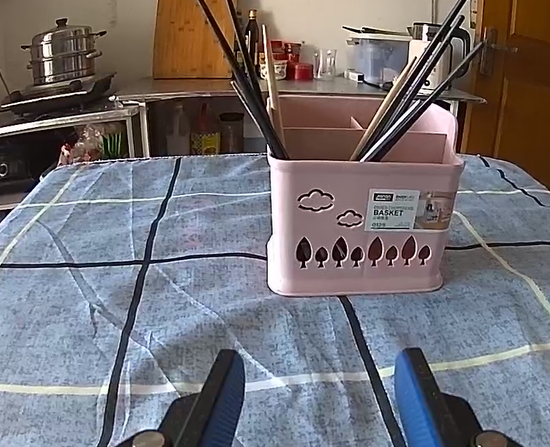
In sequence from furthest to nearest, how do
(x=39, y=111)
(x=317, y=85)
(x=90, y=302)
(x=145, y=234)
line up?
(x=317, y=85)
(x=39, y=111)
(x=145, y=234)
(x=90, y=302)

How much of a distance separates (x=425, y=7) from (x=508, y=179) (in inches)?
52.35

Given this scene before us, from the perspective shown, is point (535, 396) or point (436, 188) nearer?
point (535, 396)

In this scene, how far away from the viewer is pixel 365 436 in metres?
0.209

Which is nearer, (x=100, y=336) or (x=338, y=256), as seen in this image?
(x=100, y=336)

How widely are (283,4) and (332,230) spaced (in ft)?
4.926

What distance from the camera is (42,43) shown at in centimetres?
118.2

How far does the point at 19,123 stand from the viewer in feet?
3.773

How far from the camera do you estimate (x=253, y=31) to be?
60.11 inches

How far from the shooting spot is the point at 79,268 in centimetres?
36.4

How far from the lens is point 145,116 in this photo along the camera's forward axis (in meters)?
1.231

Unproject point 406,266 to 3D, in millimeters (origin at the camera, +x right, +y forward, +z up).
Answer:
(107, 334, -34)

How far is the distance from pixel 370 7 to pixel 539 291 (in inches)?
62.05

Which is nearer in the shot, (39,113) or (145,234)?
(145,234)

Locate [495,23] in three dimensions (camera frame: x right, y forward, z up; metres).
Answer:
(0.780, 1.283, 0.748)

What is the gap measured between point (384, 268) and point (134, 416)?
0.716ft

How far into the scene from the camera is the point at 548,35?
1.307 m

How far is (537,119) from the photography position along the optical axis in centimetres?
146.3

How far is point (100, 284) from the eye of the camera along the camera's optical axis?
342 mm

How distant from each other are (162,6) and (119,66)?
0.294 metres

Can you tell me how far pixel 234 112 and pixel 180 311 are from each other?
138.7cm

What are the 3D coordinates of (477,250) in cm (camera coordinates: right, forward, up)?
(20.1, 39.2, -2.5)

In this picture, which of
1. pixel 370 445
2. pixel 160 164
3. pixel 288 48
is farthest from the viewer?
pixel 288 48
